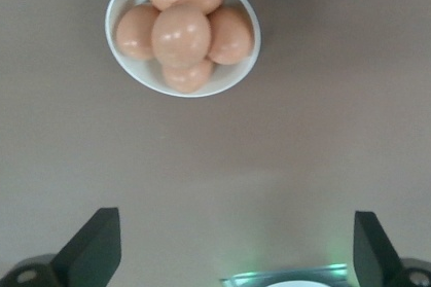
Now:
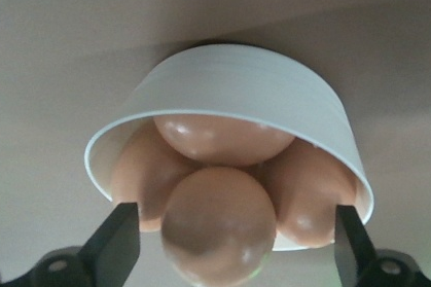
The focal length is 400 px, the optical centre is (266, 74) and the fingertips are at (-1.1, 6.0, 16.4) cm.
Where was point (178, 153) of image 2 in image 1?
[155, 9]
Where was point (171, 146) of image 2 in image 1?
[151, 5]
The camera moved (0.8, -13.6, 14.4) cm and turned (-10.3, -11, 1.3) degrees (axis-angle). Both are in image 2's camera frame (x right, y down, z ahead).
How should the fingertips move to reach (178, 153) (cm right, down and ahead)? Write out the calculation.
Match in image 1: (155, 9)
Lens distortion: small
Corrected for the turn = (155, 9) rotated by (10.3, 11, -1.3) degrees = (229, -63)
Shift in y = -63 - 153 = -216 px
Pixels from centre = -63 - 74 = -137 px
Depth = (focal length × move down - pixels from centre × move ahead) / shift = (400 × (-13.6) - (-137) × 14.4) / (-216) = (-5440 - (-1972.8)) / (-216) = -3467.2 / (-216) = 16.1 cm
Right of the camera = (x - centre x) × depth / focal length = (178 - 266) × 16.1 / 400 = -3.5 cm
Down from the camera = (y - centre y) × depth / focal length = (153 - 74) × 16.1 / 400 = 3.2 cm
Offset = (right, down, depth) - fingertips = (-3.5, 3.2, 16.1) - (-1.1, 6.0, 16.4) = (-2.4, -2.8, -0.3) cm
Would the fingertips close on that exact spot? no
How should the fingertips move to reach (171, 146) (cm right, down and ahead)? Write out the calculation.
Match in image 1: (151, 5)
Lens distortion: small
Corrected for the turn = (151, 5) rotated by (10.3, 11, -1.3) degrees = (225, -67)
Shift in y = -67 - 146 = -213 px
Pixels from centre = -67 - 74 = -141 px
Depth = (focal length × move down - pixels from centre × move ahead) / shift = (400 × (-13.6) - (-141) × 14.4) / (-213) = (-5440 - (-2030.4)) / (-213) = -3409.6 / (-213) = 16.0 cm
Right of the camera = (x - centre x) × depth / focal length = (171 - 266) × 16.0 / 400 = -3.8 cm
Down from the camera = (y - centre y) × depth / focal length = (146 - 74) × 16.0 / 400 = 2.9 cm
Offset = (right, down, depth) - fingertips = (-3.8, 2.9, 16.0) - (-1.1, 6.0, 16.4) = (-2.7, -3.1, -0.4) cm
Would the fingertips close on that exact spot? no
